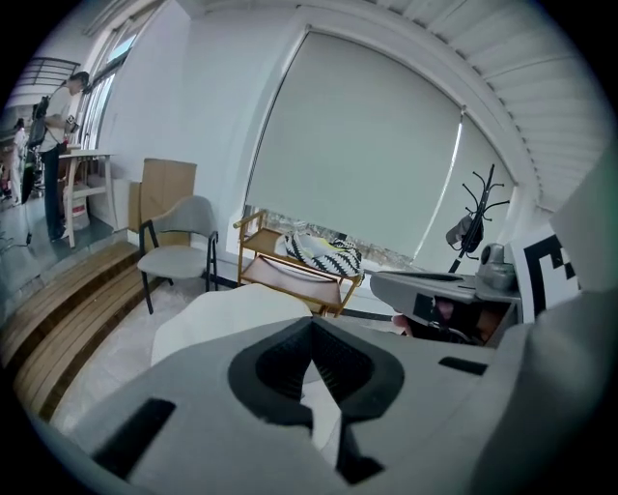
What is the depth value of the white table at pixel 217,312? roughly 600 mm
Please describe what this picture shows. The picture is a wide-angle view past a gripper into a bright room containing a grey chair, a wooden cart, a coat stand, window blinds, and a person standing in the background at the left.
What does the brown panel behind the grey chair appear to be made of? It appears to be made of cardboard.
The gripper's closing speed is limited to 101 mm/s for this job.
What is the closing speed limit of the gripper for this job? 101 mm/s
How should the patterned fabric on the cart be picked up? It should be pinched gently by a loose fold and lifted slowly so that it does not snag on the cart.
